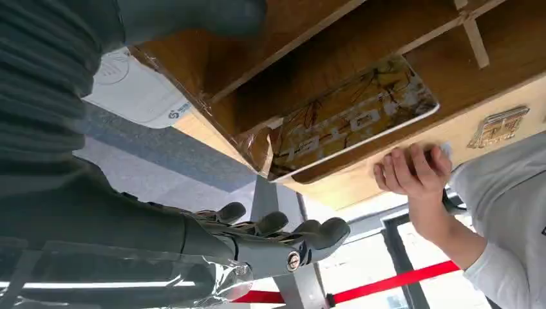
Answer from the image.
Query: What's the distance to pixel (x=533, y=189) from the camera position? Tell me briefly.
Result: The depth is 68.5 cm.
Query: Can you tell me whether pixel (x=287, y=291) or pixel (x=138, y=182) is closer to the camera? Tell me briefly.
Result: I'd say pixel (x=287, y=291).
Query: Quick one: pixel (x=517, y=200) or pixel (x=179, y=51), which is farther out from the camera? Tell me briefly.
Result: I'd go with pixel (x=517, y=200).
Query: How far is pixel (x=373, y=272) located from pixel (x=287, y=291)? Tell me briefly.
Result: They're about 271.2 cm apart.
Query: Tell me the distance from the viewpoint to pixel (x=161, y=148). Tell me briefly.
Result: Depth: 153.8 cm.
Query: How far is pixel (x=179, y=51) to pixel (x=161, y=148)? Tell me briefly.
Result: Best guess: 152.4 cm.
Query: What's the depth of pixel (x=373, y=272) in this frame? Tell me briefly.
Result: Close to 343.0 cm.
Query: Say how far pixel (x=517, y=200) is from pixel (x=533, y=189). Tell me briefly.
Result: Roughly 4.2 cm.
